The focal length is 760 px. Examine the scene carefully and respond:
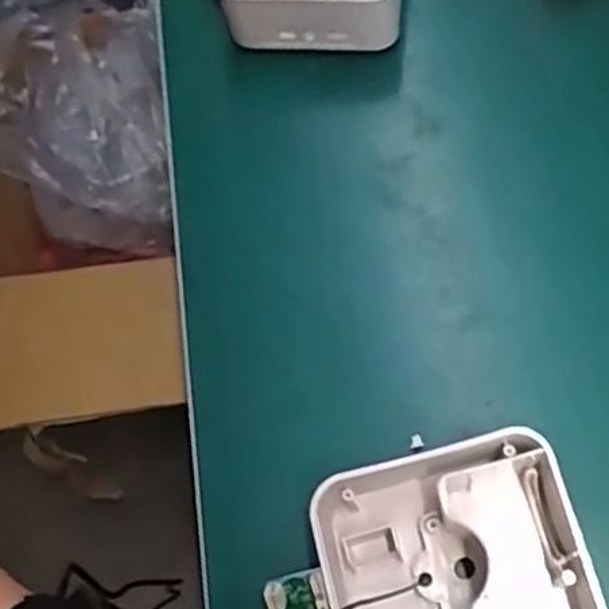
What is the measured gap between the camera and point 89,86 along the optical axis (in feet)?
3.198

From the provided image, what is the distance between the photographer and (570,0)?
1.424 feet

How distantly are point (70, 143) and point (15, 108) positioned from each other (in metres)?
0.067

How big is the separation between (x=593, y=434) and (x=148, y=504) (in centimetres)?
66.9

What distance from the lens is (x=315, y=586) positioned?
28.4 cm

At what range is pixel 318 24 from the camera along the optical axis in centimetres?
42.2

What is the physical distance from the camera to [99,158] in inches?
36.12

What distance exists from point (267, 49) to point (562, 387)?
0.827 feet

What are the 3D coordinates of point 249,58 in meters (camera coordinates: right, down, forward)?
(-0.029, -0.143, 0.460)

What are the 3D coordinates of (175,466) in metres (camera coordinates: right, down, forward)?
(-0.140, 0.186, 0.892)

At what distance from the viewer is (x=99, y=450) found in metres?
0.880

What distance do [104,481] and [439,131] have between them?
2.154 ft

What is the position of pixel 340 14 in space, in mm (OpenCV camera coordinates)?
(21, -154, 413)

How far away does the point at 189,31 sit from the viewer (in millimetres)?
479

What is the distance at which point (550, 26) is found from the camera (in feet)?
1.417

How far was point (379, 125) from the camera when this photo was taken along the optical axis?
0.417m

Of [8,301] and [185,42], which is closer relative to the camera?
[185,42]

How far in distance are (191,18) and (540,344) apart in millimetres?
290

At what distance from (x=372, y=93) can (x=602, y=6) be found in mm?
145
